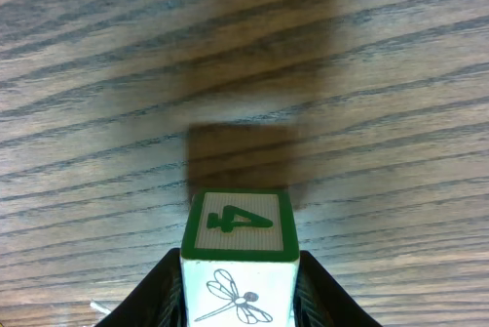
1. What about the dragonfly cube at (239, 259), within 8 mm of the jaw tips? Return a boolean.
false
